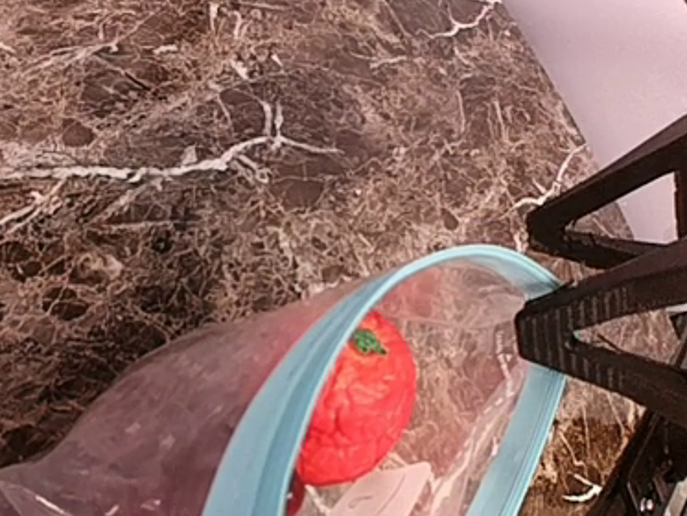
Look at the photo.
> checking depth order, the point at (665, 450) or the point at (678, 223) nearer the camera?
point at (678, 223)
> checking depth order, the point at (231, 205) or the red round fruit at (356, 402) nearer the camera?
red round fruit at (356, 402)
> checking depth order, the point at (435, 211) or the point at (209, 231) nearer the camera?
point at (209, 231)
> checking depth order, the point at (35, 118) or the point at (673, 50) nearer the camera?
point at (35, 118)
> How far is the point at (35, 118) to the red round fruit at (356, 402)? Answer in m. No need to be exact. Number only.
0.19
